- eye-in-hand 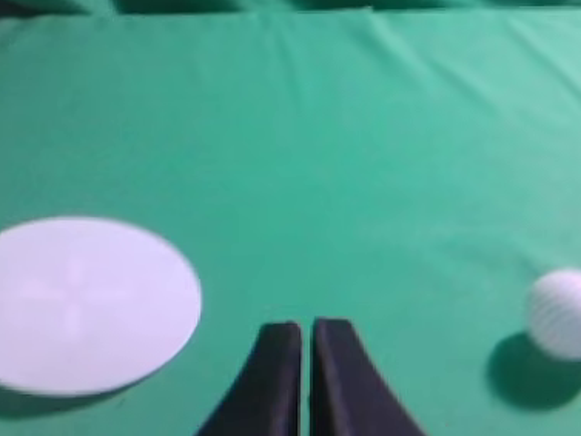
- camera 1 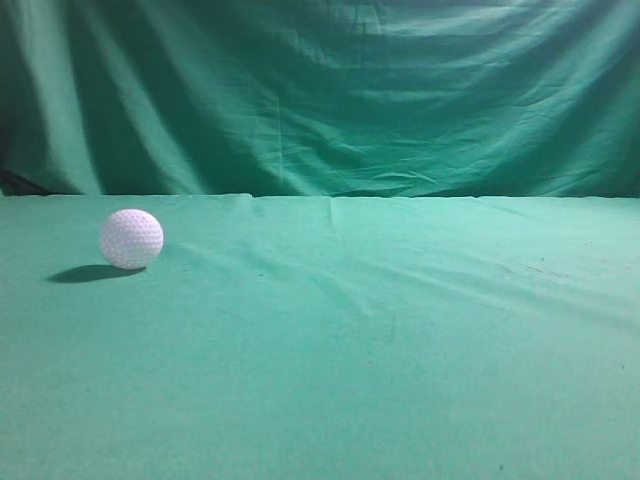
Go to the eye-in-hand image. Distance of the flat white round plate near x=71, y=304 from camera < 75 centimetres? yes
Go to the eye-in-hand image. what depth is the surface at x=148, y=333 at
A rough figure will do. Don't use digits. thirty-five centimetres
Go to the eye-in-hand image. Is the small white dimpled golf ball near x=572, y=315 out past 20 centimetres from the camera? yes
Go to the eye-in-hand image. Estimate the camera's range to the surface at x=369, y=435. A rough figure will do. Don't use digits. nine centimetres
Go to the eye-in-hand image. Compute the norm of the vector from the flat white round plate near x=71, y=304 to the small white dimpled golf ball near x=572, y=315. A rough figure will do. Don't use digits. twenty-three centimetres
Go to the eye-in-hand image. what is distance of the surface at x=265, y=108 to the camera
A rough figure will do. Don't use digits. fifty-six centimetres
